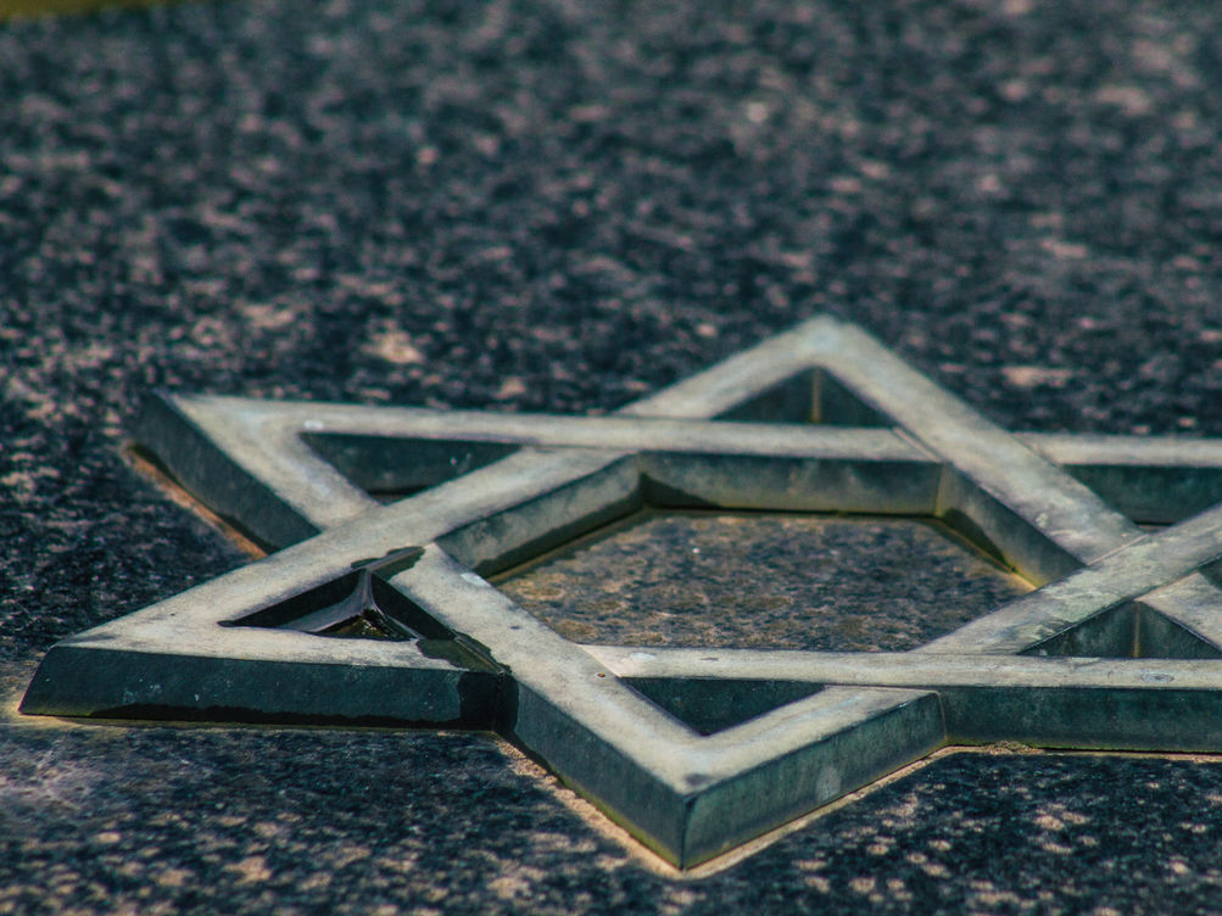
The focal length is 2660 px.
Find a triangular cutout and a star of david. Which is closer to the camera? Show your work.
Triangular cutout: at (402, 461), depth ~ 31.0 cm
Star of david: at (797, 711), depth ~ 26.0 cm
Comparison: 26.0 < 31.0
Closer to the camera: star of david
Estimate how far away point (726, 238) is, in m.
0.39
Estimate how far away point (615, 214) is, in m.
0.39
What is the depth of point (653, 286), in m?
0.37
